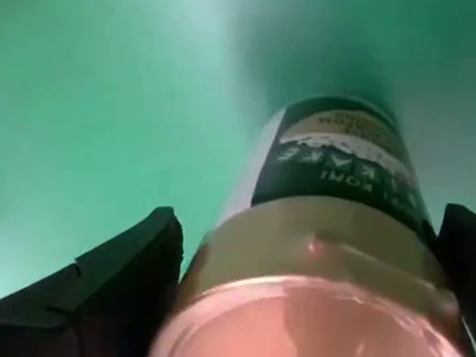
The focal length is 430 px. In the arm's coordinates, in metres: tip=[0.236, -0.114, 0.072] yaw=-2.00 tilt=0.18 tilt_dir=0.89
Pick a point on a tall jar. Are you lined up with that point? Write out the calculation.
Tall jar: pixel (321, 258)
Going straight down, the gripper lands at: (310, 230)
Gap right in the picture ≈ 0.005 m
Gap up in the picture ≈ 0.014 m, after correcting for the viewing angle (in raw pixels, the point is below the landing spot)
Picture right, in the arm's axes = (cos(yaw), sin(yaw)) = (cos(-2.00), sin(-2.00)) = (-0.416, -0.909)
Picture up, in the arm's axes = (-sin(yaw), cos(yaw)) = (0.909, -0.416)
Move = gap right * picture right + gap up * picture up = 0.005 * (-0.416, -0.909) + 0.014 * (0.909, -0.416) = (0.011, -0.010) m
New position = tip + move = (0.236, -0.114) + (0.011, -0.010) = (0.247, -0.124) m
Length of the move = sqrt(0.011^2 + (-0.010)^2) = 0.015 m
Lined up (within 0.02 m)? 0.015 < 0.02, so yes
